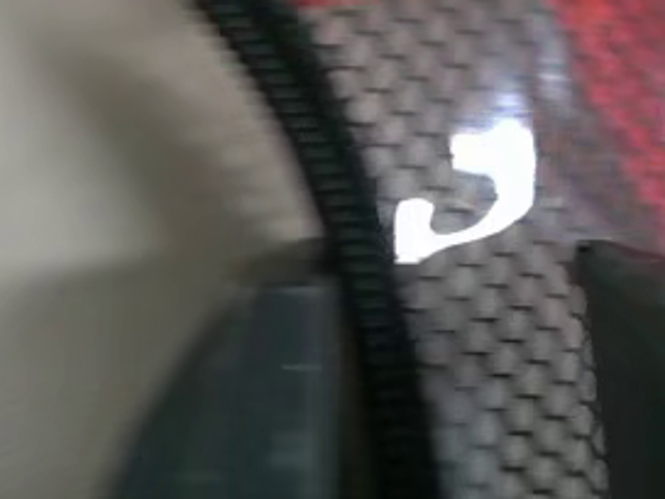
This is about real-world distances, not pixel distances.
Input: how far away is the spot at (355, 199) from the spot at (619, 294)
Output: roughly 1.1 inches
Input: how far away is the spot at (328, 365) from the spot at (11, 59)
Output: roughly 2.2 inches
Input: how far away is the spot at (189, 414) from the spot at (512, 333)
Output: roughly 1.7 inches
Input: Camera-to-spot at (189, 414) range?
Output: It's about 2.8 inches away.
